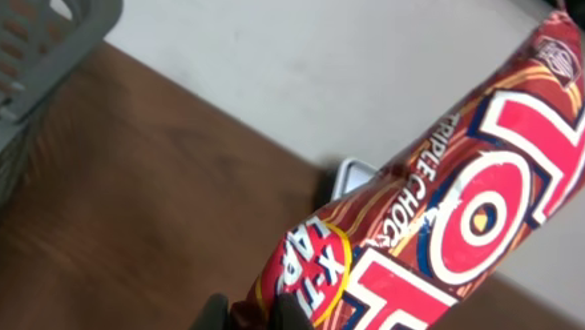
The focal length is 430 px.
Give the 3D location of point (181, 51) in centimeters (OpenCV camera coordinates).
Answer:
(-16.8, -17.2, 63.7)

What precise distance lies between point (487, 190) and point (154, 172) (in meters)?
0.507

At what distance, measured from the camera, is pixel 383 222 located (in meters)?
0.098

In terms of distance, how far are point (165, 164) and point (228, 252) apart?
14.7cm

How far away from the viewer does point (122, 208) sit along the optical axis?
0.504 meters

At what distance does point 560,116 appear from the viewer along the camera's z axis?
0.365ft

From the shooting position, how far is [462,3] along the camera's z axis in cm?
54.2

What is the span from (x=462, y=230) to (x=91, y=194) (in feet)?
1.560

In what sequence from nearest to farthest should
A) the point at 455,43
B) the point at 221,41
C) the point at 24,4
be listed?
1. the point at 24,4
2. the point at 455,43
3. the point at 221,41

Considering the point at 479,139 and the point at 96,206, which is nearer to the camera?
the point at 479,139

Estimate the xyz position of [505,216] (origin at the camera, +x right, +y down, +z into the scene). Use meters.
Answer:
(0.051, 0.012, 0.110)

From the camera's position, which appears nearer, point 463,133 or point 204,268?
point 463,133

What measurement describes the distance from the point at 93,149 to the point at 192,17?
0.755 ft

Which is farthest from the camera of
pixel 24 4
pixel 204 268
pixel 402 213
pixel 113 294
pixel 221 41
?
pixel 221 41

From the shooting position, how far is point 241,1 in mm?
573

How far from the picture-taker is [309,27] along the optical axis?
0.585 meters

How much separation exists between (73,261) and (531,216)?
0.445 metres

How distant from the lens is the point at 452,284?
10.7 centimetres

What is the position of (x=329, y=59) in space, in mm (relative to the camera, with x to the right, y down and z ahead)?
(49, -148, 614)

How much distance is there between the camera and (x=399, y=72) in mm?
615

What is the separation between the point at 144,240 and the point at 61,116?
195mm

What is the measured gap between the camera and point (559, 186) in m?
0.114

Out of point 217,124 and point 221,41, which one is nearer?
point 221,41
